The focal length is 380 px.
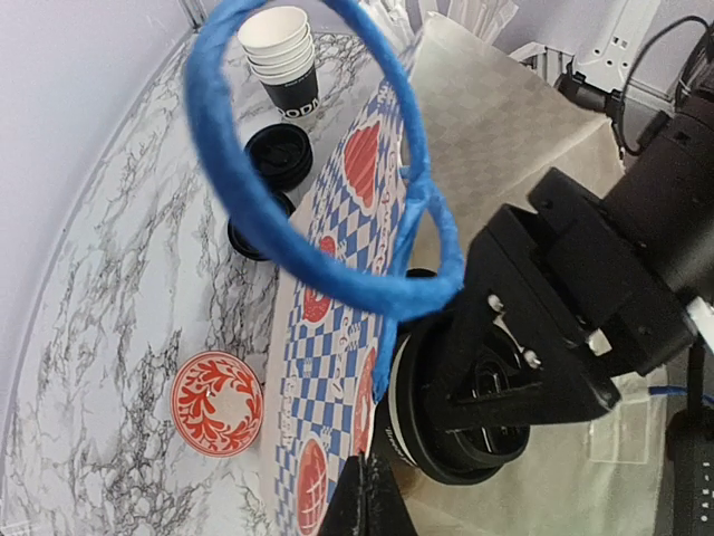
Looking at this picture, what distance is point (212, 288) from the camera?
462 mm

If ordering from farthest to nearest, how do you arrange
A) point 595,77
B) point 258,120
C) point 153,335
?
point 258,120 → point 153,335 → point 595,77

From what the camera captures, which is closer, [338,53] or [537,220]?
[537,220]

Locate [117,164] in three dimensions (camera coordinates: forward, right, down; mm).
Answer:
(550, -436, -196)

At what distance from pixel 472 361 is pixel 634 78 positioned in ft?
2.35

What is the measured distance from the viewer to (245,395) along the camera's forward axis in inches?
15.86

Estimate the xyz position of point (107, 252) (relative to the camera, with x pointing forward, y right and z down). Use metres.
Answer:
(0.498, -0.403, -0.036)

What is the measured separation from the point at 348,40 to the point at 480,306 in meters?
0.63

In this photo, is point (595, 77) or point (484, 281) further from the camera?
point (595, 77)

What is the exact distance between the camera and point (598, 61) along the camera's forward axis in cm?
30.5

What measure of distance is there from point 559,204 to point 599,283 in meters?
0.03

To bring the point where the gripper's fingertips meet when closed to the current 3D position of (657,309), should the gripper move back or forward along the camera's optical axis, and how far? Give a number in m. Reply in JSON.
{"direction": "back", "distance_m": 0.018}

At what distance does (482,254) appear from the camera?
0.11 m

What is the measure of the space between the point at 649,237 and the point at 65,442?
691 millimetres

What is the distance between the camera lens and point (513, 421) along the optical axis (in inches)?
4.29

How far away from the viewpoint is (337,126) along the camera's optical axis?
51.5 centimetres

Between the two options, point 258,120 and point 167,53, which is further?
point 167,53

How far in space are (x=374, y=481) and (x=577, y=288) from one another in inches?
2.81

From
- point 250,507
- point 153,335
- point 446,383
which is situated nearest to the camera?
point 446,383

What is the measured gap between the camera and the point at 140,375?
437 millimetres

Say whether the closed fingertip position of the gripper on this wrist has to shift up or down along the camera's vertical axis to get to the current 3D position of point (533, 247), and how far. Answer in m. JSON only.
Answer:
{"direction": "up", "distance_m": 0.061}

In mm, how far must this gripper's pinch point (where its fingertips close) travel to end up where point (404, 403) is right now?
62

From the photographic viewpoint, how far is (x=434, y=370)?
162 millimetres

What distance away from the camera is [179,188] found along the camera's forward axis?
1.692 feet

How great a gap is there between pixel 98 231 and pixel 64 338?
0.18m

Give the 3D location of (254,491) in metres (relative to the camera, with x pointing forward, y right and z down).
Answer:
(0.383, -0.129, 0.255)

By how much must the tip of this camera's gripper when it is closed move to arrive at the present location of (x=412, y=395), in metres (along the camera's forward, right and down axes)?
(0.061, 0.020, -0.002)
